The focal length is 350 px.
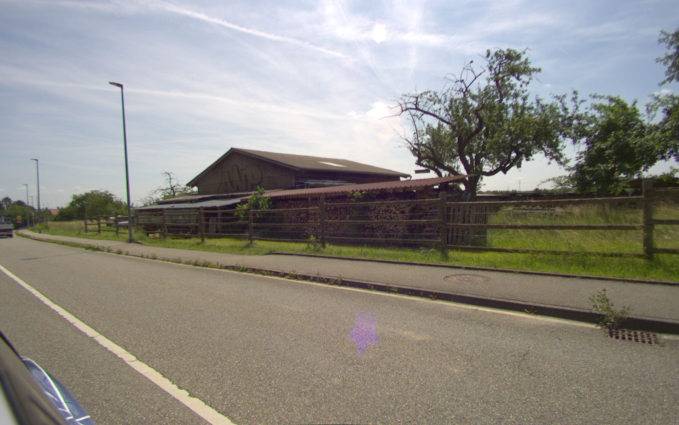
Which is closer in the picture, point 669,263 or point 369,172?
point 669,263

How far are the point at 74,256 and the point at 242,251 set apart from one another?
7.82 m

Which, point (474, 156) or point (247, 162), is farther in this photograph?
point (247, 162)

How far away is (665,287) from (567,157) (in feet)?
51.5

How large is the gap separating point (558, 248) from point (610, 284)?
1.85 metres

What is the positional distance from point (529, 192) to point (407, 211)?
2032cm

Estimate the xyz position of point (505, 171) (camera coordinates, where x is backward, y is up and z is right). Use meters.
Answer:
(-16.49, 1.78, 8.01)

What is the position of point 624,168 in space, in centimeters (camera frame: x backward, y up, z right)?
(-1213, 142, 999)

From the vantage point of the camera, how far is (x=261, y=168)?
92.1ft

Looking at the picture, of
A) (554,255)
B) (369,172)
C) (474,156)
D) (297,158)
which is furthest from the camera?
(297,158)

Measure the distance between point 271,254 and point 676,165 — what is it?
1636 cm

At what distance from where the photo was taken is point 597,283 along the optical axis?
5.49 metres

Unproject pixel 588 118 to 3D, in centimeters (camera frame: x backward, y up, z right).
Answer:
(-1478, 376, 1067)

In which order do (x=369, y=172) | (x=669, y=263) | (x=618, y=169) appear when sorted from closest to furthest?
(x=669, y=263) → (x=618, y=169) → (x=369, y=172)

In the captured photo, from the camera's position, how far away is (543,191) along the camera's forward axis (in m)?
27.8

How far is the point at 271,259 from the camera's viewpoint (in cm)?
1000

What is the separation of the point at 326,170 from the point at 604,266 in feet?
68.5

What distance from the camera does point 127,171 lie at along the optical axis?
18.5 meters

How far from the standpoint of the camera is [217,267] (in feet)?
32.1

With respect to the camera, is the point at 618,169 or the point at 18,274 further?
the point at 618,169

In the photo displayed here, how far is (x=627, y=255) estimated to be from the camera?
646 centimetres

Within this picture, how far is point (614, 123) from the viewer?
1343 centimetres

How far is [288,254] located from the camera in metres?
10.5
